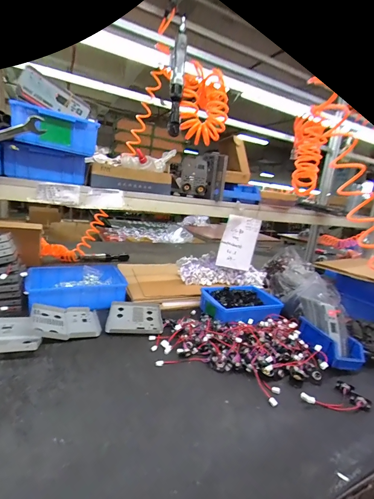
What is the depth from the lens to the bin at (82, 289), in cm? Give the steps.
Edges: (24, 287), (127, 285)
True span across the view ≈ 34.7 cm
Span in pixels = √((127 - 24)² + (287 - 285)²) = 103 px
Focal length ≈ 260 px
Distance from the camera = focal length · true span / span in pixels = 260 · 34.7 / 103 = 87.6 cm
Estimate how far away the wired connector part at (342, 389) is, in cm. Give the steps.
Edges: (301, 400), (369, 400)
True span across the view ≈ 14.3 cm
Span in pixels = 369 - 301 = 68 px
Distance from the camera = focal length · true span / span in pixels = 260 · 14.3 / 68 = 54.7 cm
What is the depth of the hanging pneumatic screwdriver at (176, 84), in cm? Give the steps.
Edges: (182, 17), (171, 136)
True span across the view ≈ 33.9 cm
Span in pixels = √((182 - 171)² + (136 - 17)²) = 120 px
Distance from the camera = focal length · true span / span in pixels = 260 · 33.9 / 120 = 73.5 cm
